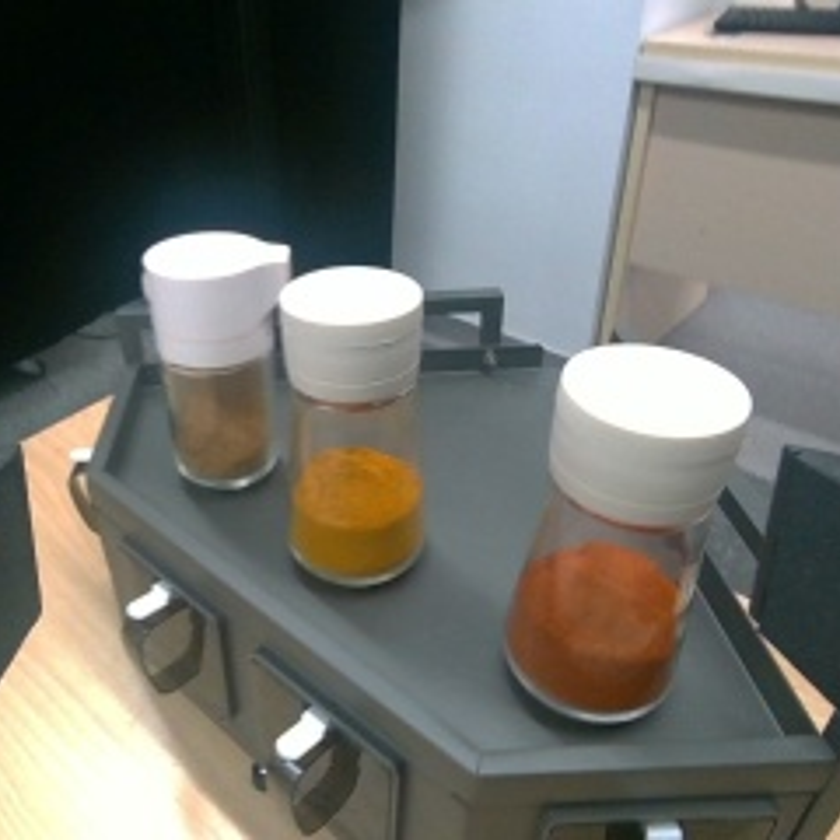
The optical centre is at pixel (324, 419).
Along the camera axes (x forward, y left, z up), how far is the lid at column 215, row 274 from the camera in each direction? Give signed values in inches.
(14.5, 2.1, 2.8)
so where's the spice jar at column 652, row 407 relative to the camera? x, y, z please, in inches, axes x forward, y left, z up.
(9.7, -4.2, 0.2)
